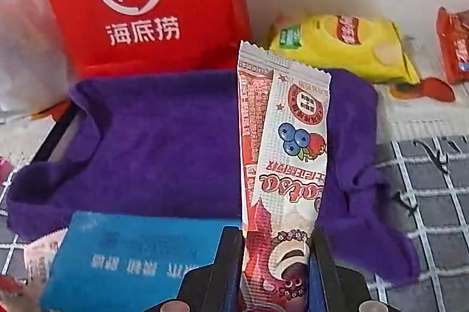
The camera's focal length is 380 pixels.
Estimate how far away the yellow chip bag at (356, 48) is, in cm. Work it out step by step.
Real span ≈ 17.0 cm
Edge pixels: (267, 42), (406, 52)
Span in pixels = √((406 - 267)² + (52 - 42)²) = 139 px
Depth = focal length · real span / span in pixels = 380 · 17.0 / 139 = 46.5 cm
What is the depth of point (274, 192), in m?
0.112
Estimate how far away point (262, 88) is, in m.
0.119
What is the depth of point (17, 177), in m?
0.314
